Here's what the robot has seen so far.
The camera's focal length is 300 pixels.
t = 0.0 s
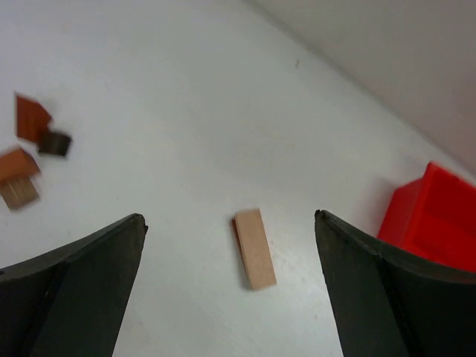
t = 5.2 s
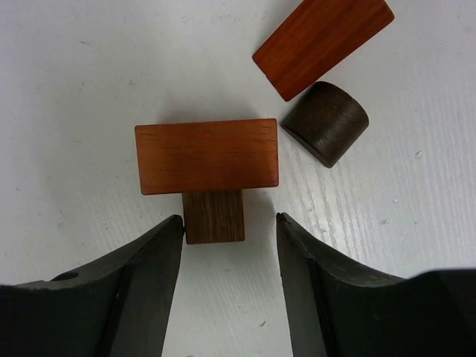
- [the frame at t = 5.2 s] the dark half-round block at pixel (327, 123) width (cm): 3.3
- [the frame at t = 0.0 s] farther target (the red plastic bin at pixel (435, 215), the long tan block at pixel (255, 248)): red plastic bin
